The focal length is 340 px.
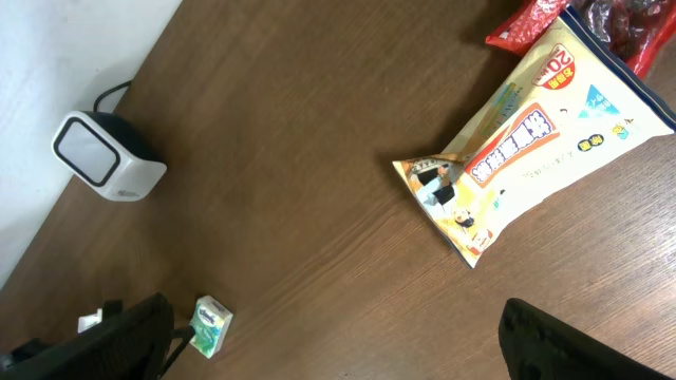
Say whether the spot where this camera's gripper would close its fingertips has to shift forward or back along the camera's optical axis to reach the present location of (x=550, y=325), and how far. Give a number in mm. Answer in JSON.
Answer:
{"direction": "back", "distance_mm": 20}

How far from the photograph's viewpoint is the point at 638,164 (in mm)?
323

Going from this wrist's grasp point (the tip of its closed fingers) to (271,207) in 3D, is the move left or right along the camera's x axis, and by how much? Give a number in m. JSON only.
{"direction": "left", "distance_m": 0.085}

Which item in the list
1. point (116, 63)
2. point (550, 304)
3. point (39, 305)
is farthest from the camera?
point (39, 305)

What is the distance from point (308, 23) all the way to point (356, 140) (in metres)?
0.156

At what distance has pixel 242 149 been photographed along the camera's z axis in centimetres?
47.2

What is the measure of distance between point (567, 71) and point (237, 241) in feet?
1.413

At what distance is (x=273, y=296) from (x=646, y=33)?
489 mm

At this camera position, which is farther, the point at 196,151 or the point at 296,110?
the point at 196,151

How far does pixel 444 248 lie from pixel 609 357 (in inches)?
13.44

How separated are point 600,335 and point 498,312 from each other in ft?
0.317

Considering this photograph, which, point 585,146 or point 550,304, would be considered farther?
point 550,304

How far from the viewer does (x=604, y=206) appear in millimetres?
335

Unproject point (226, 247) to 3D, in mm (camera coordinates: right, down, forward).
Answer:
(-158, 85, 500)

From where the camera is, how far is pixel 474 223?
341 mm

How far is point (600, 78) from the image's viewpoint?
27.8 cm

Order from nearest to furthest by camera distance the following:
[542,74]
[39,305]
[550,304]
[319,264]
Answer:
[542,74] → [550,304] → [319,264] → [39,305]

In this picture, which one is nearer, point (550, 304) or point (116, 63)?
point (550, 304)

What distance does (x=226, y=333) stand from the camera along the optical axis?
0.517 m

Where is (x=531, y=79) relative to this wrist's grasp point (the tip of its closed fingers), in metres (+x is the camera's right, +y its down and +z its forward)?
(0.175, -0.132, 0.208)

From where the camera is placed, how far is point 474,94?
0.365 meters

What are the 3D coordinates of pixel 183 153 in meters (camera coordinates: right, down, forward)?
(-0.226, -0.053, 0.509)

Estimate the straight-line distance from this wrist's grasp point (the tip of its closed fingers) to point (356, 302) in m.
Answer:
0.361

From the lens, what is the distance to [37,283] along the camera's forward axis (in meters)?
0.670

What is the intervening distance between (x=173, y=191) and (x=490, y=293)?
458 millimetres

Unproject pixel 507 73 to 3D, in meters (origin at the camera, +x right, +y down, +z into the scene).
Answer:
(0.178, -0.120, 0.352)

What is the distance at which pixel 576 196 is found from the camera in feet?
1.125
